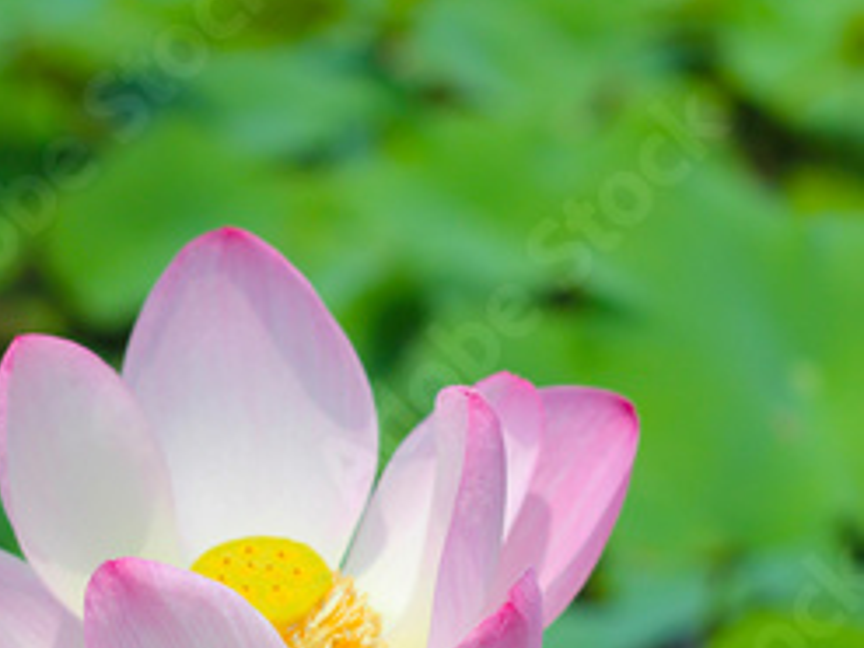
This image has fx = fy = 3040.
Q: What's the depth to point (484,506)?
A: 66.5 centimetres
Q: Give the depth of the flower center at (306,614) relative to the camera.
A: 74.0 centimetres
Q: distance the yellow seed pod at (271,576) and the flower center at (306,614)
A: 1.5 centimetres
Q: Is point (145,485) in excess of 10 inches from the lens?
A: yep
